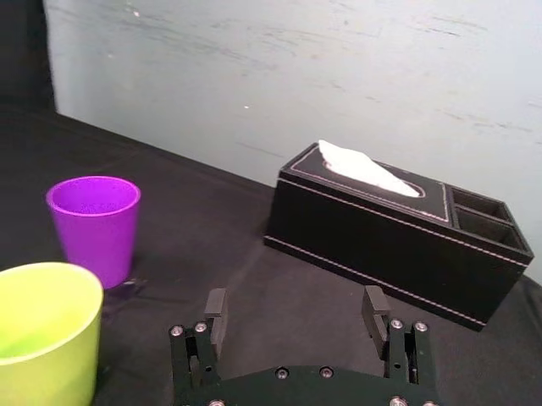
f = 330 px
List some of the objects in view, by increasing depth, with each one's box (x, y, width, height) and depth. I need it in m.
yellow-green cup: [0, 262, 103, 144]; 0.195 m
purple cup: [46, 176, 95, 112]; 0.233 m
black leather tissue box: [265, 144, 269, 187]; 0.300 m
white tissue: [318, 140, 101, 57]; 0.358 m

